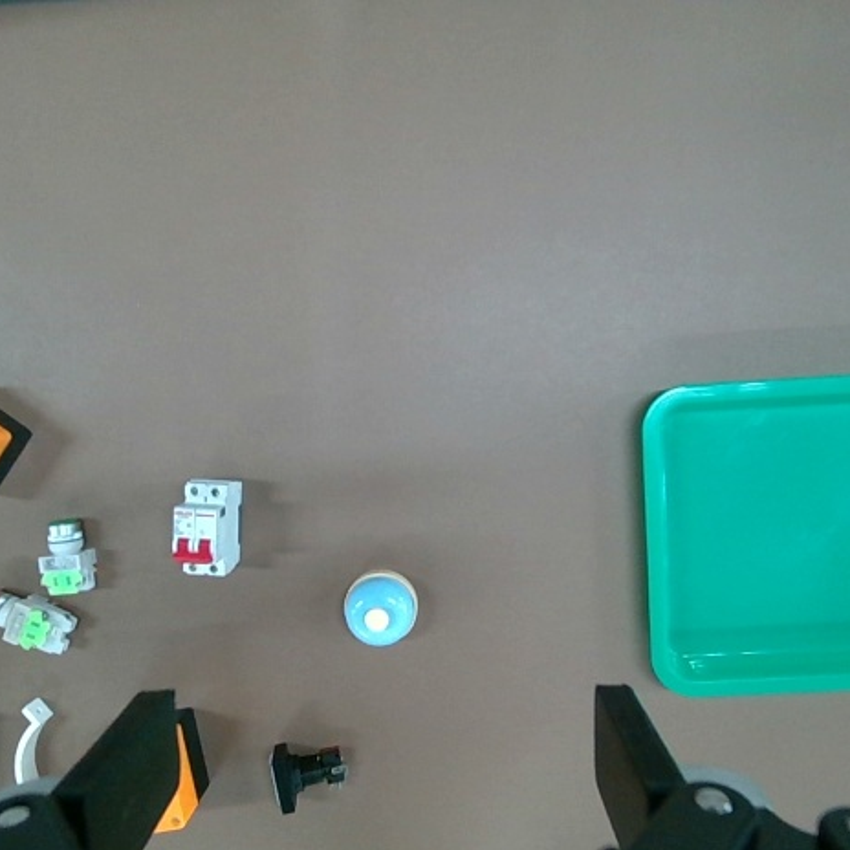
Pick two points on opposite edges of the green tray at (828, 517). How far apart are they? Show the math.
True span ≈ 26.3 cm
Edges: (827, 377), (839, 687)
Span in pixels = √((839 − 827)² + (687 − 377)²) = 310 px
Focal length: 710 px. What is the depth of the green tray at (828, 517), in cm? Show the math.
Depth = focal length × true span ÷ span in pixels = 710 × 26.3 ÷ 310 = 60.2 cm
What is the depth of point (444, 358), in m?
0.61
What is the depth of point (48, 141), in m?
0.61
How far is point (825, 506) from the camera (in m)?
0.61
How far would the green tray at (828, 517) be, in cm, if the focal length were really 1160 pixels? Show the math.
Depth = focal length × true span ÷ span in pixels = 1160 × 26.3 ÷ 310 = 98.4 cm
